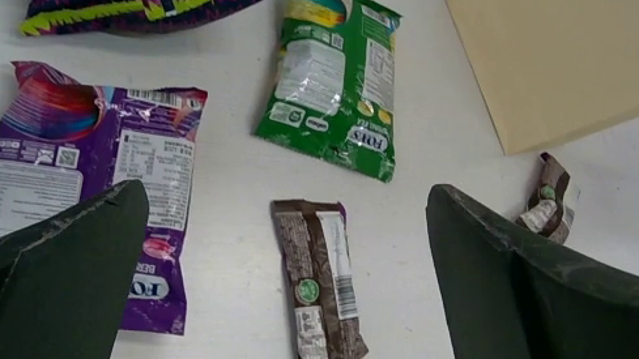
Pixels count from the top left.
Q: Quick one: depth of the tan kraft paper bag at <592, 20> (millimetres)?
A: 443 millimeters
Q: If you want to line up with the purple packet at <69, 139>, is it a left or a right move?
A: Left
Q: Compute the distance between the fingertips and the green-and-white snack pack at <331, 105>. Measure in millimetres.
A: 286 millimeters
Q: What lateral offset separates the tan kraft paper bag at <592, 20> from the gripper's fingertips (millimetres)?
A: Right: 256 millimeters
